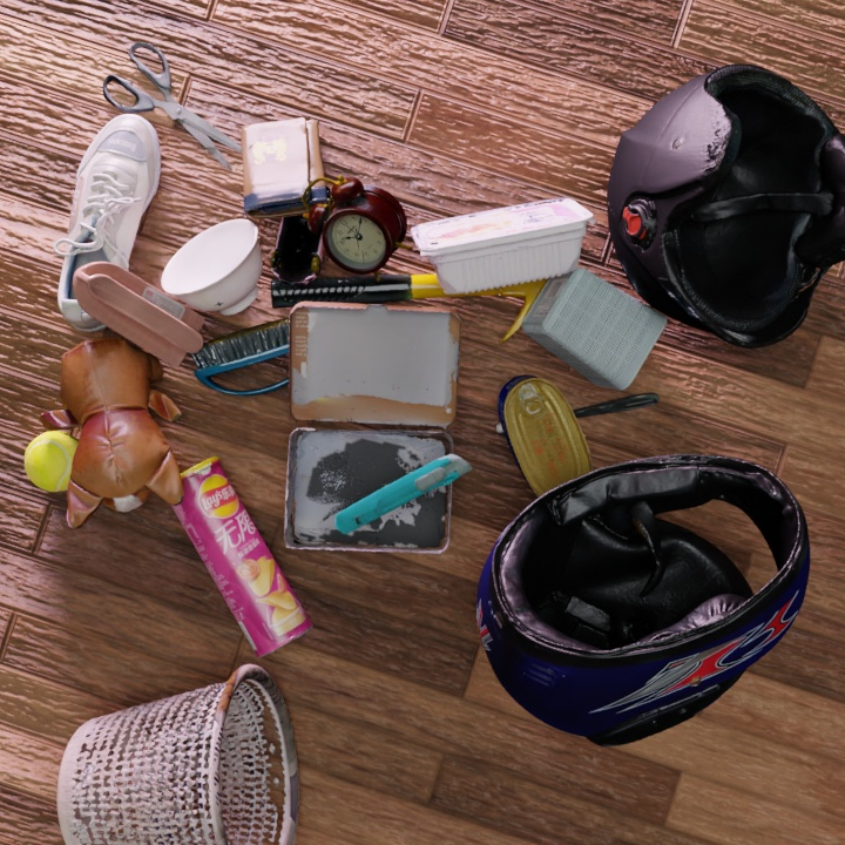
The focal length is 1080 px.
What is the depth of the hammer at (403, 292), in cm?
117.1
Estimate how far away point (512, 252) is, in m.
1.07
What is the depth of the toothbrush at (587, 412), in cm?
117.3
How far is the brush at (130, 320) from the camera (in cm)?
110.8
